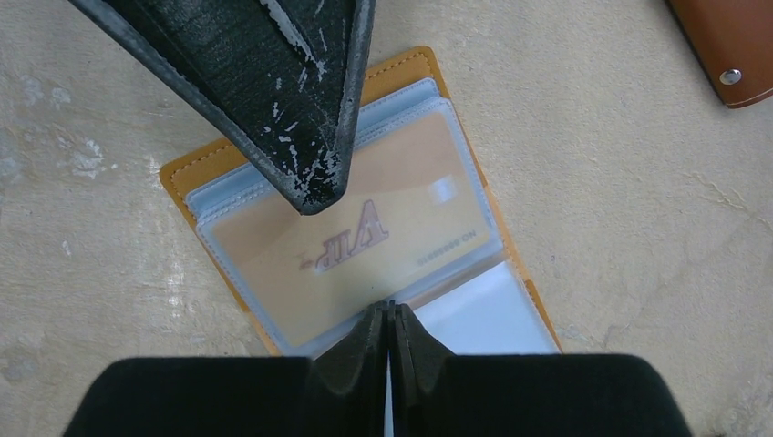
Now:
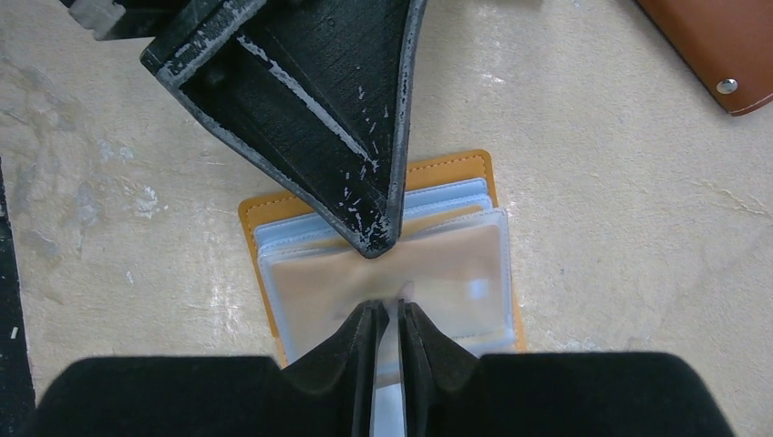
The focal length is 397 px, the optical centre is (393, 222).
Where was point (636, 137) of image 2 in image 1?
[637, 122]
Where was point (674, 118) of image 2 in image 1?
[674, 106]
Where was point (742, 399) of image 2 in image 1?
[702, 383]
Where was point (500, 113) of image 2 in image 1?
[505, 85]
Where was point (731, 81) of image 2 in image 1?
[735, 72]
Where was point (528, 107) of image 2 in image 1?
[533, 81]
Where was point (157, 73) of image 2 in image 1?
moved
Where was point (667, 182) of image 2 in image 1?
[661, 171]
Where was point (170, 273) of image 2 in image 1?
[118, 245]
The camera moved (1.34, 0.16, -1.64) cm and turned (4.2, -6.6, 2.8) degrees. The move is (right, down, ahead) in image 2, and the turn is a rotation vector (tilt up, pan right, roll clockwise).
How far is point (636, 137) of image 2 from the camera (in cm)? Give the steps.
Match in image 1: (637, 122)
Lens distortion: small
With the camera's turn undone = (637, 122) rotated by (-4.2, 6.6, -2.8) degrees = (695, 132)
Disparity in x = 695 - 636 = 59 px
Pixels from centre = 695 - 393 = 302 px
Depth = (focal length * move right - pixels from centre * move ahead) / disparity = (397 * 1.34 - 302 * (-1.64)) / 59 = (531.98 - (-495.28)) / 59 = 1027.26 / 59 = 17.4 cm
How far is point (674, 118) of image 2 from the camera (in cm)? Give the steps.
Match in image 1: (674, 106)
Lens distortion: small
With the camera's turn undone = (674, 106) rotated by (-4.2, 6.6, -2.8) degrees = (736, 112)
Disparity in x = 736 - 674 = 62 px
Pixels from centre = 736 - 393 = 343 px
Depth = (focal length * move right - pixels from centre * move ahead) / disparity = (397 * 1.34 - 343 * (-1.64)) / 62 = (531.98 - (-562.52)) / 62 = 1094.5 / 62 = 17.7 cm
